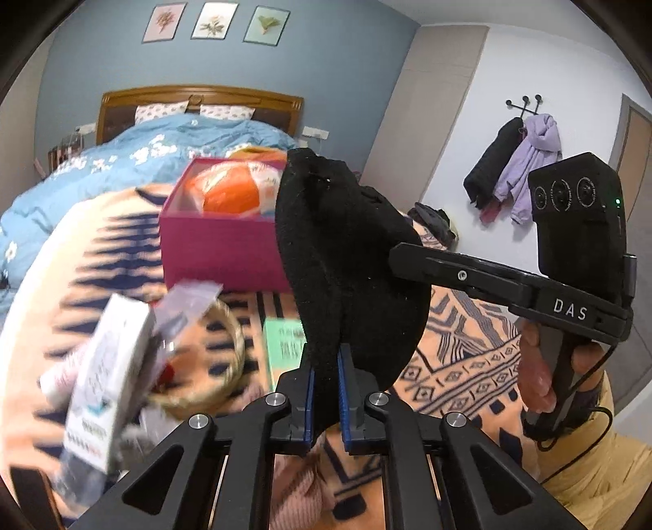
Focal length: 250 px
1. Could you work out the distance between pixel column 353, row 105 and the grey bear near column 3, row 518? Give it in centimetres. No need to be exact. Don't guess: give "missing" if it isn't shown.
missing
